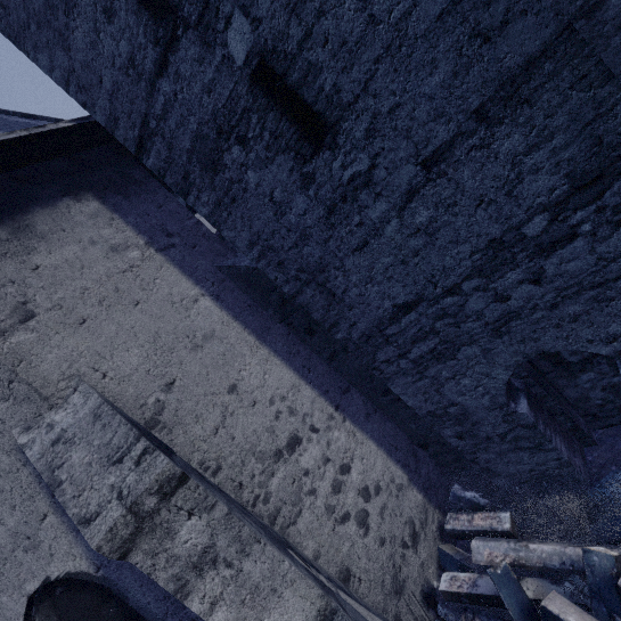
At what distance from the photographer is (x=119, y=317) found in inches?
160

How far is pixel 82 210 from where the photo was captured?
4453mm

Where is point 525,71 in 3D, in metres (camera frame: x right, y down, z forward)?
(1.48, -1.64, 2.46)

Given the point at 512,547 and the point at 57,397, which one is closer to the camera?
the point at 57,397

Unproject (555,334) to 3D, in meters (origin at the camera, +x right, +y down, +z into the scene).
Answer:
(2.35, 0.23, 3.40)

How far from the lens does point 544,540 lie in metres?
3.88

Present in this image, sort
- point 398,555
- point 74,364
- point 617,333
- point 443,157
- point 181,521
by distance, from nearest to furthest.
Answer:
point 181,521, point 443,157, point 617,333, point 74,364, point 398,555

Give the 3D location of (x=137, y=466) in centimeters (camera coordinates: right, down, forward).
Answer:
(-128, 116, 275)

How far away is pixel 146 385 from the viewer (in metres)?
3.87

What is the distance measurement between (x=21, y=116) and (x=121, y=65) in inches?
101

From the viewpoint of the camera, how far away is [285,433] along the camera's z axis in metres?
4.49

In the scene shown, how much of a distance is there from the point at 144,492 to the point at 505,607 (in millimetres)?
3842

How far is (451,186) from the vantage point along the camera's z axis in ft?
10.0

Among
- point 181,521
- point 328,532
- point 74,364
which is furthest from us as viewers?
point 328,532

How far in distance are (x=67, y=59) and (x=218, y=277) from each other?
2.76m

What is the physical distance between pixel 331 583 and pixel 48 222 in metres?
4.76

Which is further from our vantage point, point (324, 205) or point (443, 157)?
point (324, 205)

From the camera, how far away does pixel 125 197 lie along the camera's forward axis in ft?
16.0

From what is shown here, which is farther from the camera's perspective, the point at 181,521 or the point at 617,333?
the point at 617,333

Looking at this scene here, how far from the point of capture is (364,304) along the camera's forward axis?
13.6 ft

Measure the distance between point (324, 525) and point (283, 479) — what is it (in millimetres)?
722

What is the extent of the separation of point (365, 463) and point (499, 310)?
2.76m

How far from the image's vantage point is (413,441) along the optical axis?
5655mm
